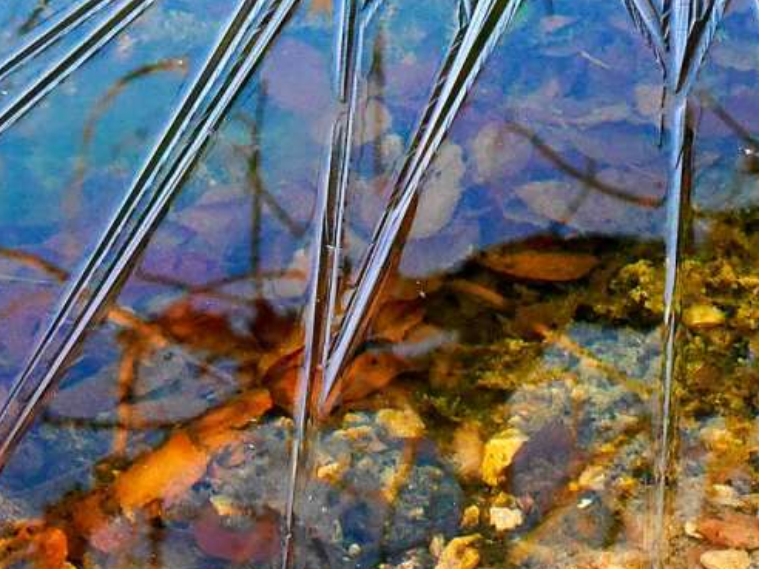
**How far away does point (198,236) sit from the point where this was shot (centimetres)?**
105.1

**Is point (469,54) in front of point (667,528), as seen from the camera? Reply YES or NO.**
NO

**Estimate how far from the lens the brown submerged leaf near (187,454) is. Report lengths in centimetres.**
96.7

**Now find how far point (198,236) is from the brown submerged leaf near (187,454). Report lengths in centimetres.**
13.4

